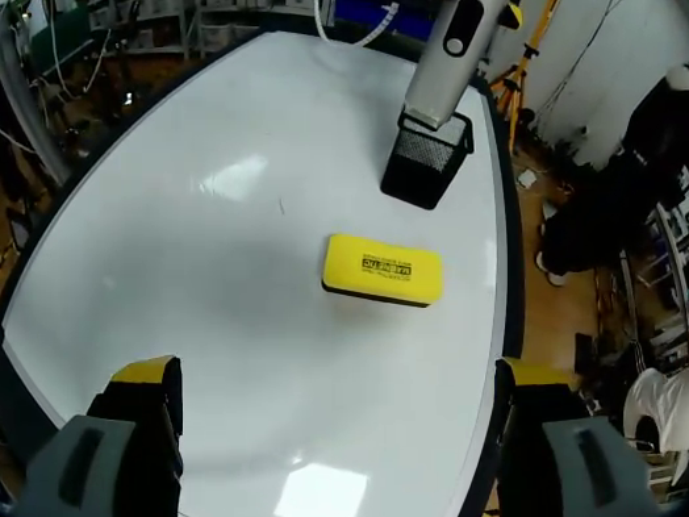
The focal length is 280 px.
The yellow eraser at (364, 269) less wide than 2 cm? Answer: No
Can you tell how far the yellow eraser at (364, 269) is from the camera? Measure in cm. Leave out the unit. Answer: 24.0
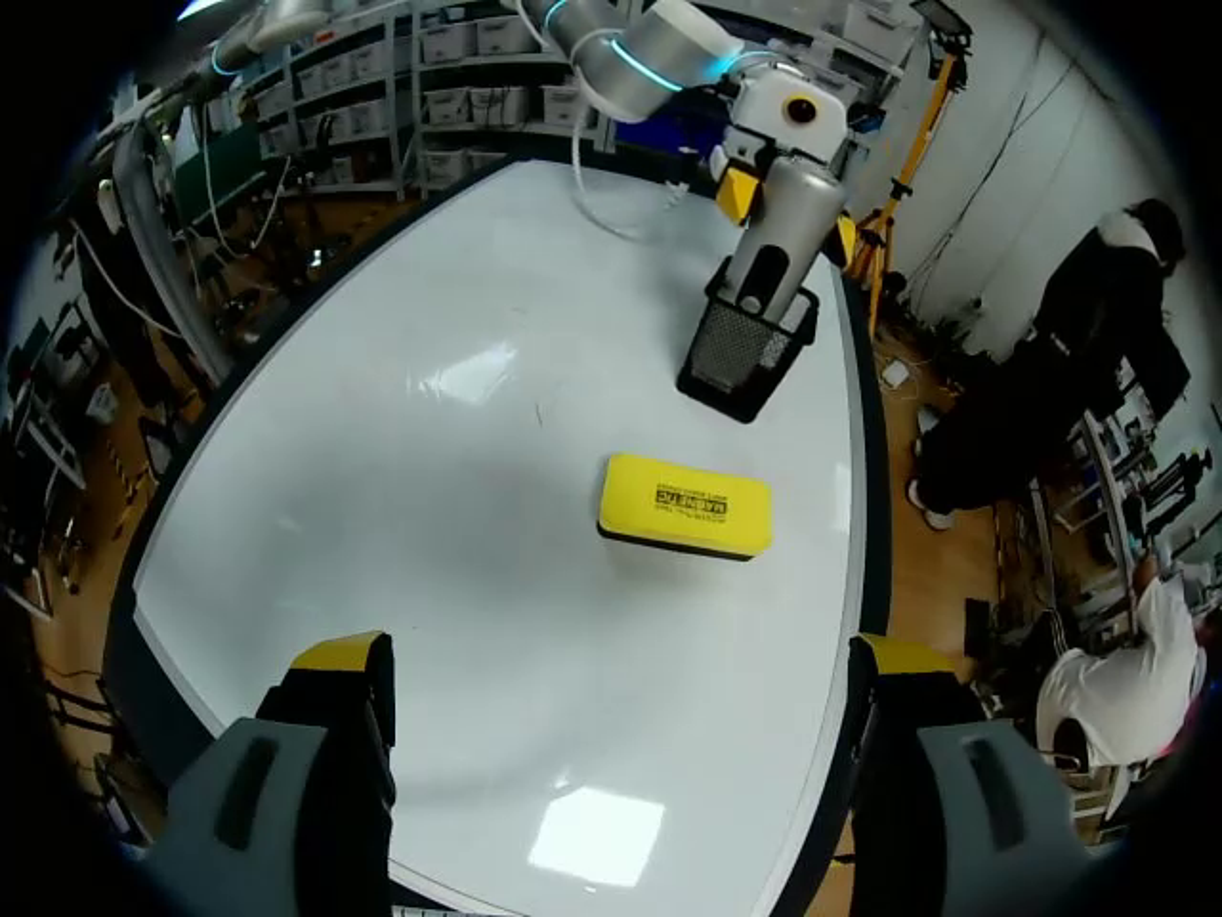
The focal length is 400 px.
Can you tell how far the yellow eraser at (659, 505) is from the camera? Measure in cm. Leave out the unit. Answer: 24.1
